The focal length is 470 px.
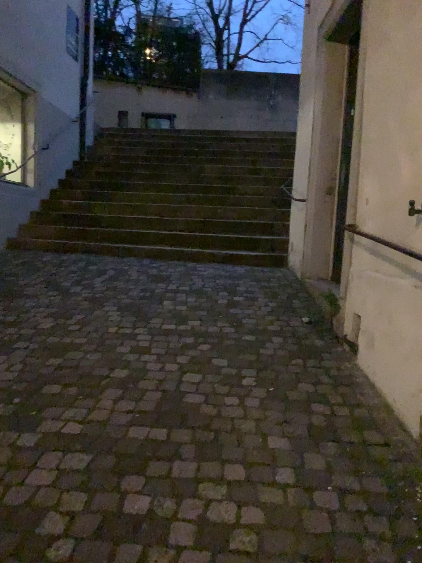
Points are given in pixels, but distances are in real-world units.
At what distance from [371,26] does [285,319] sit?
76.5 inches

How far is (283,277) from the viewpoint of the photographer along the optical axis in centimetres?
450

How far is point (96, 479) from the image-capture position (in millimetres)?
1679

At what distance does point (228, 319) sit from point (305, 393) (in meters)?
1.12

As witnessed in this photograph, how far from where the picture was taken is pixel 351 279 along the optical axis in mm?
2914

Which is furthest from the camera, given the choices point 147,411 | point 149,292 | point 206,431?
point 149,292

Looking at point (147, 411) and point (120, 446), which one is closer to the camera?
point (120, 446)

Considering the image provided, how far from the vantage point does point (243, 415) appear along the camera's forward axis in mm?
2133

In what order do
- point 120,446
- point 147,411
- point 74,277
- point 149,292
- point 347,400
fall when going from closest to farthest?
point 120,446 → point 147,411 → point 347,400 → point 149,292 → point 74,277

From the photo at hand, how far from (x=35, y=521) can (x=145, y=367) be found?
1.16 metres

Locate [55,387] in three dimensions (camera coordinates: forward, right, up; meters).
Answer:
(2.33, -0.78, -0.56)

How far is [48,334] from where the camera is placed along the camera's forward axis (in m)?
3.01

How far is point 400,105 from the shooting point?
2.31 meters

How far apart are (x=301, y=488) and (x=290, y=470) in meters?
0.10

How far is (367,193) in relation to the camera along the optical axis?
2.68 meters

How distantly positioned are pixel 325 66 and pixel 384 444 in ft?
10.4

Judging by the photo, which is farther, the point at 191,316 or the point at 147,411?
the point at 191,316

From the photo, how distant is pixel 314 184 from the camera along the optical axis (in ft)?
13.6

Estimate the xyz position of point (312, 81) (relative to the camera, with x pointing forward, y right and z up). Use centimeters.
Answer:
(417, 91, 174)

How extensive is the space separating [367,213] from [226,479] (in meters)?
1.70

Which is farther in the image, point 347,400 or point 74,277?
point 74,277

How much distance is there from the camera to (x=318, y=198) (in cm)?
412

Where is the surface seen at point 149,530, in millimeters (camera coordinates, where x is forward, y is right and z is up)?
(1457, -190, -796)
